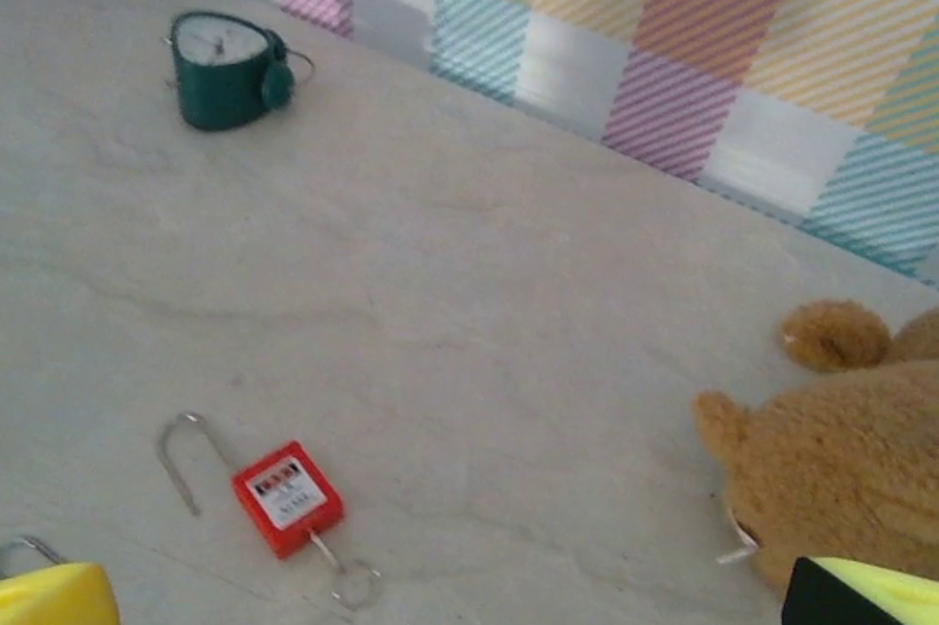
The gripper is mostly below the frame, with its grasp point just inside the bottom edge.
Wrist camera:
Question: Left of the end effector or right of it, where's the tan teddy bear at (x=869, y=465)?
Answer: right

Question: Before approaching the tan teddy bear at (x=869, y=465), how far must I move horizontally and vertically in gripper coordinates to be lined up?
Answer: 171 mm to the right, then 92 mm down

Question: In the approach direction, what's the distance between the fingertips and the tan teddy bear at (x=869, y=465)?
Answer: ~155 mm

